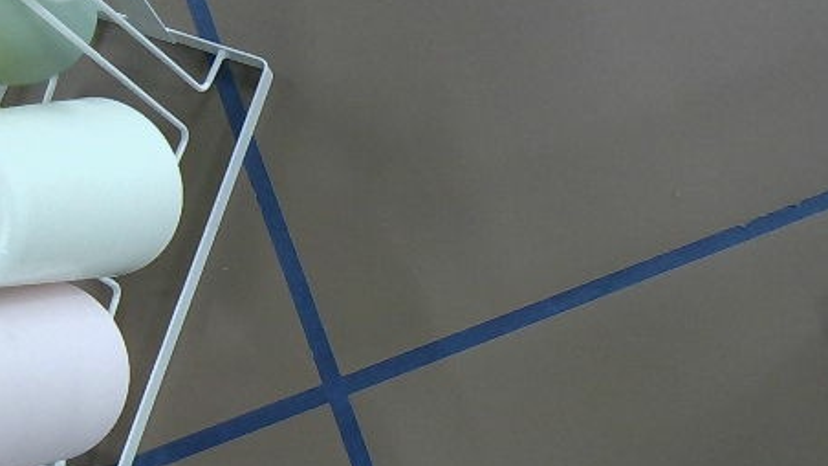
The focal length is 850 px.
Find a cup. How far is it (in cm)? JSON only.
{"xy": [33, 360], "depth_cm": 30.3}
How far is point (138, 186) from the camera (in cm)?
33.3
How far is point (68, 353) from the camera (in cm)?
31.8
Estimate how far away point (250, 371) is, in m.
0.43
